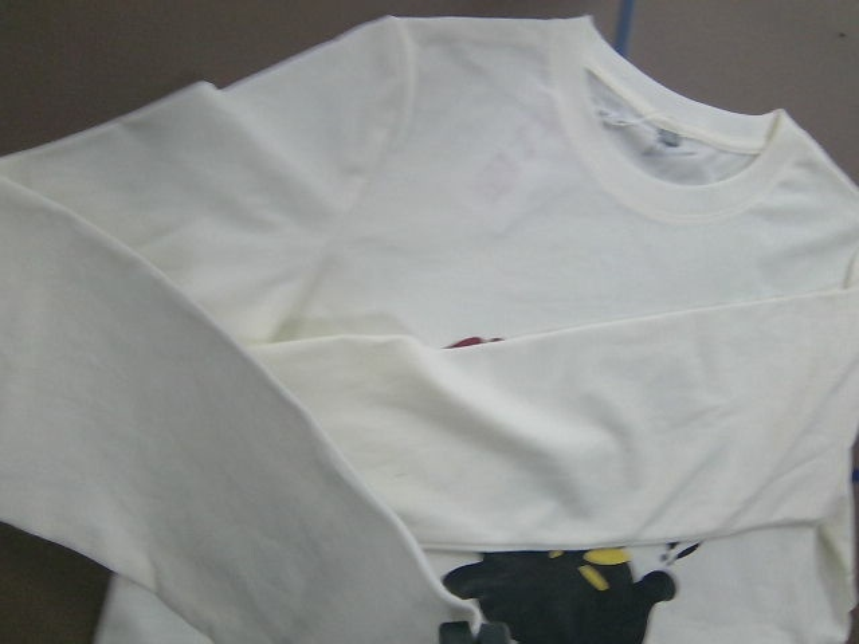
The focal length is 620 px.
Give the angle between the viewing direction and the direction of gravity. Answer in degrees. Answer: 16
